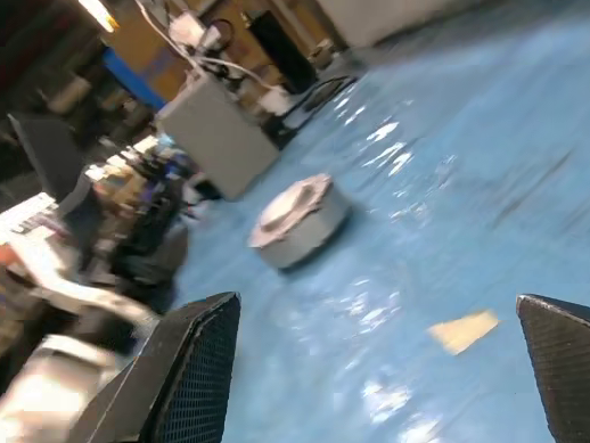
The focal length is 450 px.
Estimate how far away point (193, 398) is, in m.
0.071
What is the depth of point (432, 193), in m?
0.331
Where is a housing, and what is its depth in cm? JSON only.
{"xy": [301, 219], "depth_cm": 36.0}
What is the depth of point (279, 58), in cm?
89.9
